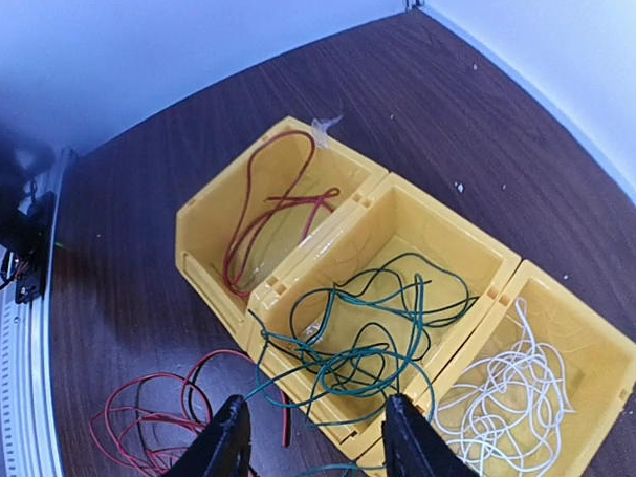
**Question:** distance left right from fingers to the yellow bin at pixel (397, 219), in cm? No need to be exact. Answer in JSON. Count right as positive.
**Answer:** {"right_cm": 7}

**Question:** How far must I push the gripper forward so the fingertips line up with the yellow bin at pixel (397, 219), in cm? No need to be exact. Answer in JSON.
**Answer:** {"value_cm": 21}

